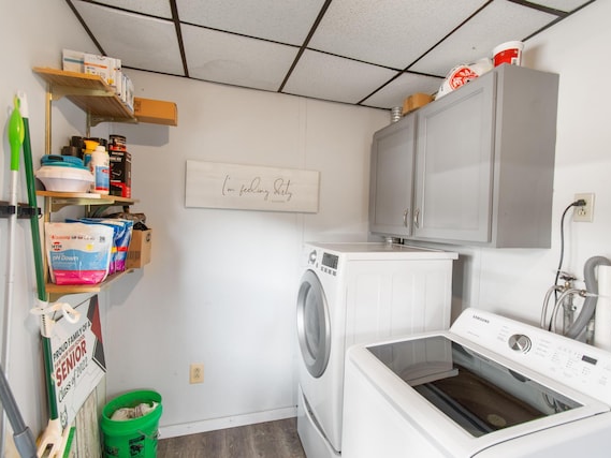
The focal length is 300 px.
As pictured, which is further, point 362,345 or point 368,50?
point 368,50

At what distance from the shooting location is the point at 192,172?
1872 millimetres

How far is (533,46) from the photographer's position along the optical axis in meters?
1.37

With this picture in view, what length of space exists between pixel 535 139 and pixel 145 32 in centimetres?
183

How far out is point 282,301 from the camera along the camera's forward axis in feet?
6.87

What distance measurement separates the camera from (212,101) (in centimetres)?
193

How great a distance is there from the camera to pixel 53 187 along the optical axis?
3.48 ft

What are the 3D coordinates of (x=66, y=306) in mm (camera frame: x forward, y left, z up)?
(995, 803, -259)

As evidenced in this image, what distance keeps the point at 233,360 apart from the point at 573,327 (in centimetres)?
183

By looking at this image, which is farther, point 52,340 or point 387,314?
point 387,314

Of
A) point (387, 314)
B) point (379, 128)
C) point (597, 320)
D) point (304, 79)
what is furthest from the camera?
point (379, 128)

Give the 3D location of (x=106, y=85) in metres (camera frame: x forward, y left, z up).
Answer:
(1.14, 0.76, 0.55)

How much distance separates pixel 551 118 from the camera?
4.12 feet

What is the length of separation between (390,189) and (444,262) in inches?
24.5

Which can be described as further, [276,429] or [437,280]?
[276,429]

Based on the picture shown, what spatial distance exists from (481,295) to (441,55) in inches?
51.2

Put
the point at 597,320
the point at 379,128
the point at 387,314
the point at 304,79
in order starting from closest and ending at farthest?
1. the point at 597,320
2. the point at 387,314
3. the point at 304,79
4. the point at 379,128

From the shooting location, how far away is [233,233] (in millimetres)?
1987

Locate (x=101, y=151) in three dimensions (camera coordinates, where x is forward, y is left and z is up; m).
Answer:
(1.22, 0.84, 0.32)

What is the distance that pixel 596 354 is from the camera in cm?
89

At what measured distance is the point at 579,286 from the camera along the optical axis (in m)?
1.18

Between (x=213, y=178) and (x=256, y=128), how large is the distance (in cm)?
46

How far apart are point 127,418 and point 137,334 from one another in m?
0.45
